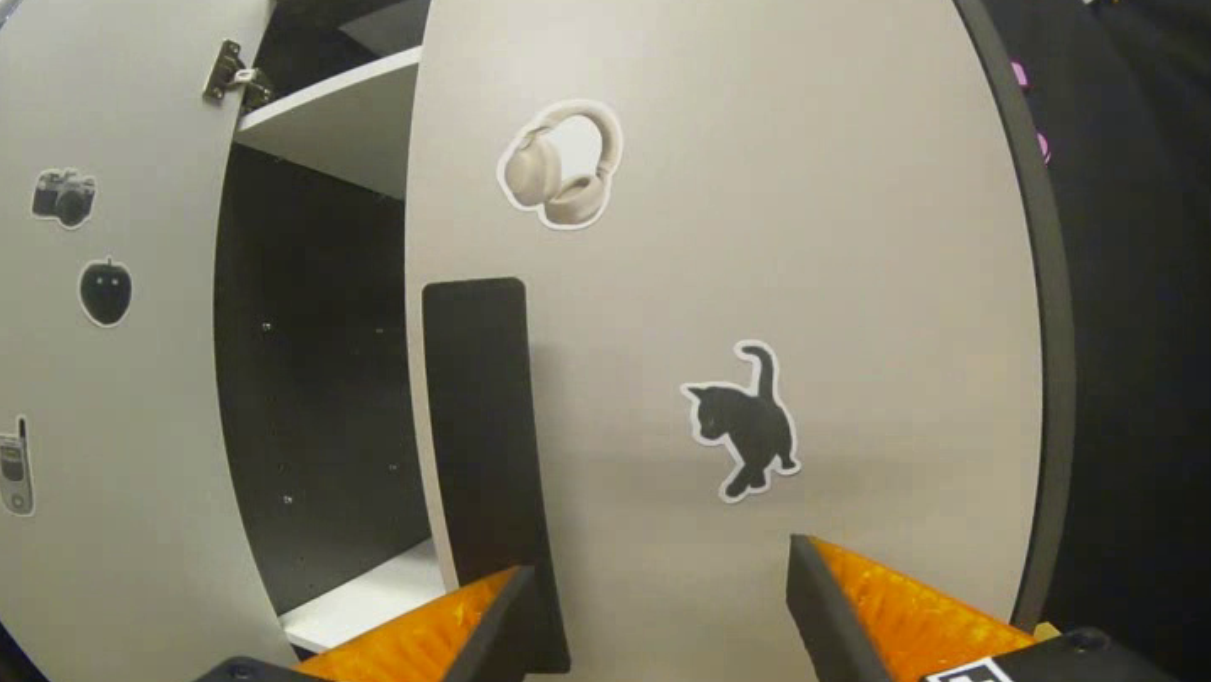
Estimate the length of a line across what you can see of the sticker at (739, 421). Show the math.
Physical size ≈ 3.9 cm
Opposite edges: (694, 433), (785, 409)
Size in pixels = √((785 - 694)² + (433 - 409)²) = 94 px
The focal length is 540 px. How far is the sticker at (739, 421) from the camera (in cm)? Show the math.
Depth = focal length · physical size / size in pixels = 540 · 3.9 / 94 = 22.4 cm
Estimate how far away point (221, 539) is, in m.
0.27
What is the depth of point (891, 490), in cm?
20.2
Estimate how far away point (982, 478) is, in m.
0.20
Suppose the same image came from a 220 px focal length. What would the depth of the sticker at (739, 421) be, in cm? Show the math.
Depth = focal length · physical size / size in pixels = 220 · 3.9 / 94 = 9.1 cm
